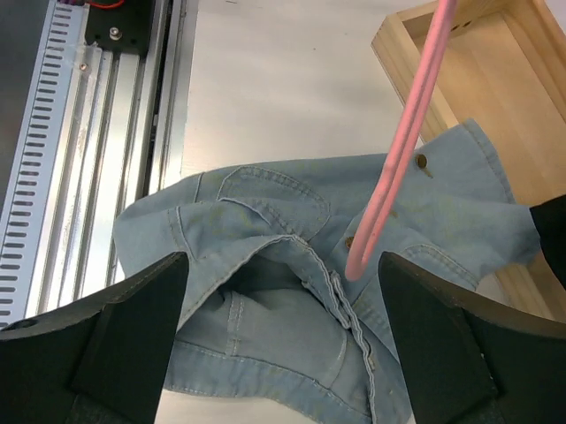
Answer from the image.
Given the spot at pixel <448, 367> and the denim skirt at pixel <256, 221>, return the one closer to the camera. The spot at pixel <448, 367> is closest.
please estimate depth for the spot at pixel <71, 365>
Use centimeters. About 7.0 cm.
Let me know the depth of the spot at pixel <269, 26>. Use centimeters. I'd estimate 45.3 cm.
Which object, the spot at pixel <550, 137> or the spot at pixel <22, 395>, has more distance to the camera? It's the spot at pixel <550, 137>.
